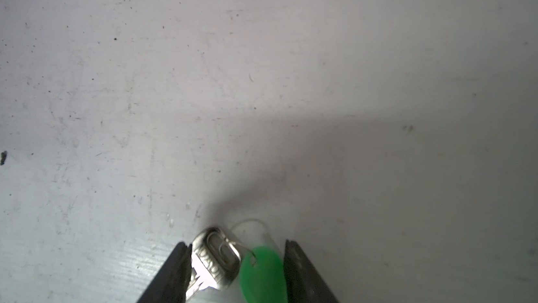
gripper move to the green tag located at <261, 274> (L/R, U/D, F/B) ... Right 1 cm, down 1 cm, back 0 cm
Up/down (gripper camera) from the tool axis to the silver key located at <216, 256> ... Down
